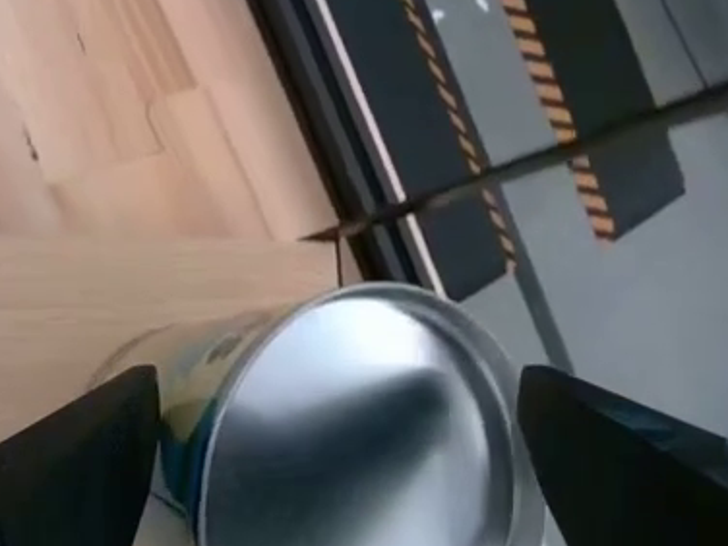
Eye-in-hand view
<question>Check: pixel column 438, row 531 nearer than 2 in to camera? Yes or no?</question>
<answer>no</answer>
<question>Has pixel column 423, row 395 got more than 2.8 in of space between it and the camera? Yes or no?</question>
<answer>yes</answer>
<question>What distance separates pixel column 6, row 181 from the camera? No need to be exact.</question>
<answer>8 in</answer>
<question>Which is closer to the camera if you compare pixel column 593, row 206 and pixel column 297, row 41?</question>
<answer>pixel column 297, row 41</answer>
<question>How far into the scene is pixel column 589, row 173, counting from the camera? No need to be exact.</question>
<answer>73 in</answer>
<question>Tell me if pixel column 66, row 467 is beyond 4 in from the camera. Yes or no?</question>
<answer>no</answer>
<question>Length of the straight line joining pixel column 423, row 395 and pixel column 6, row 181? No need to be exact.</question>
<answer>7 in</answer>
